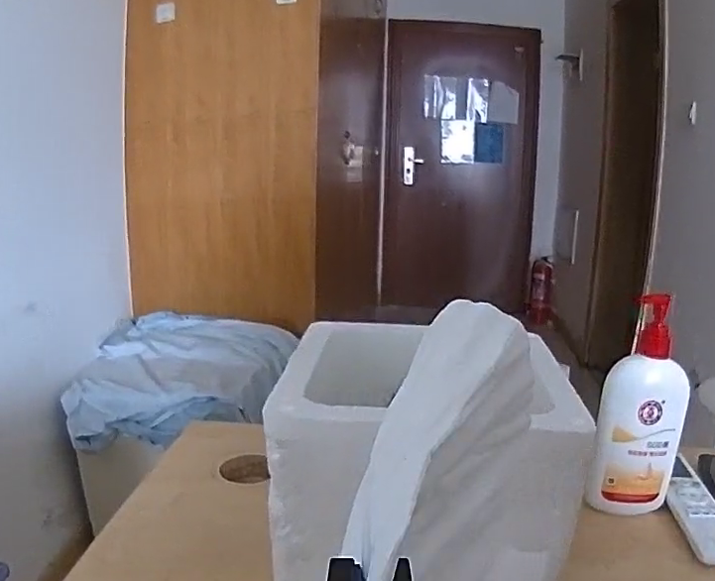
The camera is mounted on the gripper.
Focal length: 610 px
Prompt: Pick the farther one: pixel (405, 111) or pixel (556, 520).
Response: Pixel (405, 111)

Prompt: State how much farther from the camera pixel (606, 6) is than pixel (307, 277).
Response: 1.11 meters

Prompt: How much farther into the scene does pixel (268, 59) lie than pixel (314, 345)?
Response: 1.23 meters

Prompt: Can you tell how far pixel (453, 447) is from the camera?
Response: 0.14 meters

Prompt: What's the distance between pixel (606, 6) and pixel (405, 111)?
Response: 1.56 meters

